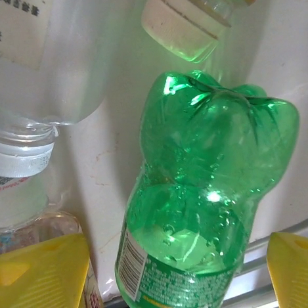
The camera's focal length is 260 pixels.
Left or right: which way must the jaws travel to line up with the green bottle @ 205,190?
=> right
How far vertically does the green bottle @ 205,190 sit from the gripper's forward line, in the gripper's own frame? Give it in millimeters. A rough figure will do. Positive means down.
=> -19
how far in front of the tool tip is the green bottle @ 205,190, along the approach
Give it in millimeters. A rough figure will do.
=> 8
